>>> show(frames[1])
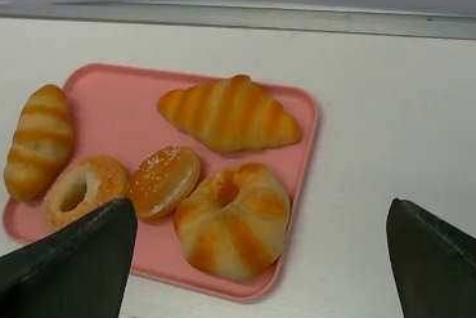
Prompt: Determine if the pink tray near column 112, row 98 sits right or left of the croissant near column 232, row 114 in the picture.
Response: left

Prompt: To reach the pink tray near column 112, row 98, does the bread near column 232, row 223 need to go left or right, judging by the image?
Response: left

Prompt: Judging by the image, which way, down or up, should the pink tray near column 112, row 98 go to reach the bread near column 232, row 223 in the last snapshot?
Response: down

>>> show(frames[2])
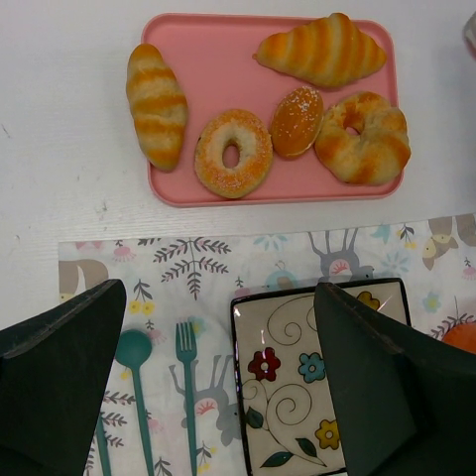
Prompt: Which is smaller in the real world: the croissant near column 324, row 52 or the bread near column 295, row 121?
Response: the bread

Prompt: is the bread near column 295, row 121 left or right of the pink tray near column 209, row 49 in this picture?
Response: right

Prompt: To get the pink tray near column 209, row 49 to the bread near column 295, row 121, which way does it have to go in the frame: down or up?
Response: down

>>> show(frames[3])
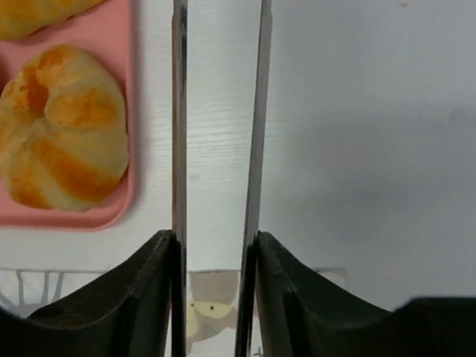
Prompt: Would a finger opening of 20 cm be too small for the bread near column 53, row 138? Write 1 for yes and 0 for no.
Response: 0

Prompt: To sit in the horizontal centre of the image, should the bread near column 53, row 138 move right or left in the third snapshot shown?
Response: right

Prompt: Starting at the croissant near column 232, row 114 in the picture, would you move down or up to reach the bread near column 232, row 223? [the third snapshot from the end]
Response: down

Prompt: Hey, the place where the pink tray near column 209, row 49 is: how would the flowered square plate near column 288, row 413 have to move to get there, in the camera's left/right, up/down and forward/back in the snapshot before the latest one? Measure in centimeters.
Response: left by 9.1 cm, up by 41.9 cm, forward by 0.9 cm

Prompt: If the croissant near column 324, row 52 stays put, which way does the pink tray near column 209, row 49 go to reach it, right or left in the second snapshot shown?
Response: right

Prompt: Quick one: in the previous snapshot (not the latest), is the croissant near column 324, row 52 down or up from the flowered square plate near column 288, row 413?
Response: up

